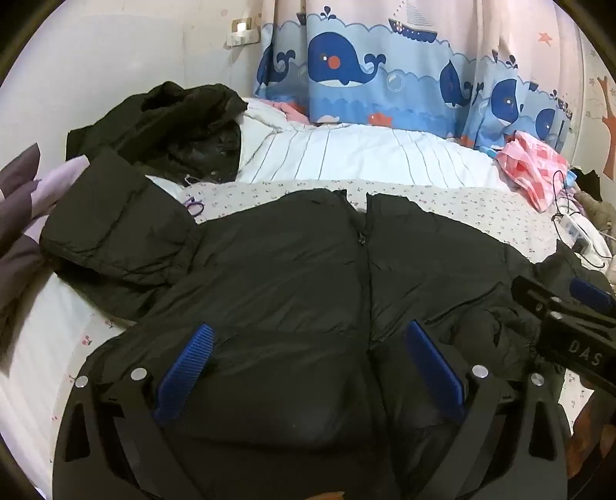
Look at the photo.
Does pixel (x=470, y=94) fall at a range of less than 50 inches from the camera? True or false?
True.
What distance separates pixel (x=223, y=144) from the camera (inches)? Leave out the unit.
21.1
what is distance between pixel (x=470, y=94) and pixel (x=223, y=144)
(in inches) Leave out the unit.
41.6
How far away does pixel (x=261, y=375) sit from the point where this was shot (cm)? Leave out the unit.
16.0
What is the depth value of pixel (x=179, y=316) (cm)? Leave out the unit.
20.1
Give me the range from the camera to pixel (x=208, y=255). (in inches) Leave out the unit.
11.0
